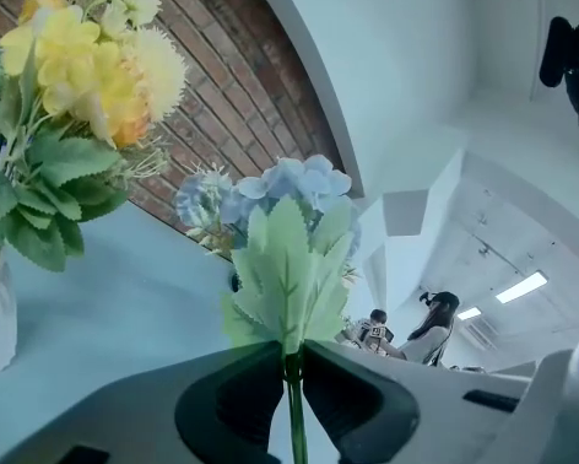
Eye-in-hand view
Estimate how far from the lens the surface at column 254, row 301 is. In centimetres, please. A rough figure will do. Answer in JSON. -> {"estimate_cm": 10}
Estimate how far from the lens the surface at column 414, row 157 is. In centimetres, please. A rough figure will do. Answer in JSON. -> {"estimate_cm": 81}
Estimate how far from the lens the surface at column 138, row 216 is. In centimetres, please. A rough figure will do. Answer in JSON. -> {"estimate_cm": 44}
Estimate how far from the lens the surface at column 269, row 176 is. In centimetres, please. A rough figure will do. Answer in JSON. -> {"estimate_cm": 11}
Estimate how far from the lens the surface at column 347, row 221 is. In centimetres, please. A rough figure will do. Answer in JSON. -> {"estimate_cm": 11}
